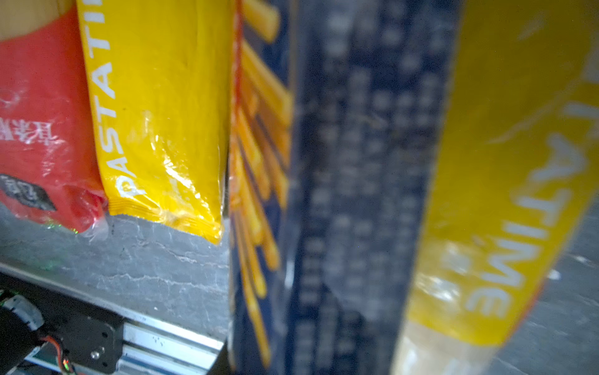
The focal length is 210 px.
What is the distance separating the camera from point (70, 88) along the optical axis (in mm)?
112

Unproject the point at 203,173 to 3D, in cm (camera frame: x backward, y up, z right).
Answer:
(-12.3, 0.8, -4.9)

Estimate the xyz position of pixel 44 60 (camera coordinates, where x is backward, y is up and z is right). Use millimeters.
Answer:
(-105, 60, -122)

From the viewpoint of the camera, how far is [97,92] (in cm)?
11.0

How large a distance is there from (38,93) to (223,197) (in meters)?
0.106

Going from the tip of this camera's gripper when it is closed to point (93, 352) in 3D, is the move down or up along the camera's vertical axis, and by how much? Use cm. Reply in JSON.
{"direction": "down", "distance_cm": 9.5}

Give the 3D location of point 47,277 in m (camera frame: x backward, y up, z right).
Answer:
(-0.198, -0.079, -0.226)

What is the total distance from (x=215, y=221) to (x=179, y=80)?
7.8 cm

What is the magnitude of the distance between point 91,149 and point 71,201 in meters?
0.035

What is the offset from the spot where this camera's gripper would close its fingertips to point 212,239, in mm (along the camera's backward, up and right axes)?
(-47, 18, -49)

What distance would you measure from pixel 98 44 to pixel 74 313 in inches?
8.74

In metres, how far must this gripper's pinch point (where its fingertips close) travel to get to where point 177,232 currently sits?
0.111

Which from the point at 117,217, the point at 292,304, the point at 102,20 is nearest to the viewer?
the point at 292,304

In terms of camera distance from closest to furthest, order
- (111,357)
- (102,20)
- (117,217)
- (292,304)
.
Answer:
(292,304)
(102,20)
(117,217)
(111,357)

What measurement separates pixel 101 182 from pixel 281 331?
0.153 metres

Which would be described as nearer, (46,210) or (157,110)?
(157,110)

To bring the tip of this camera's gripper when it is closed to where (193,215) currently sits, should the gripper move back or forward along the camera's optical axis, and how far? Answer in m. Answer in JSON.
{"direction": "forward", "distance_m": 0.043}

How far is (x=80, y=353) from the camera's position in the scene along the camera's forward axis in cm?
20.6

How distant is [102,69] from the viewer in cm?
10.5

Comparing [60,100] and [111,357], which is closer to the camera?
[60,100]

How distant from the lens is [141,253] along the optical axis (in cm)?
17.5

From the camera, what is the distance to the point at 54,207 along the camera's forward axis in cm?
13.3

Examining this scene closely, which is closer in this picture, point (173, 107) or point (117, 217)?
point (173, 107)

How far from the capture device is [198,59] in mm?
103

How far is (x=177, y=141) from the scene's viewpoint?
4.50 inches

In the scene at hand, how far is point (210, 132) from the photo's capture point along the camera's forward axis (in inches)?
4.59
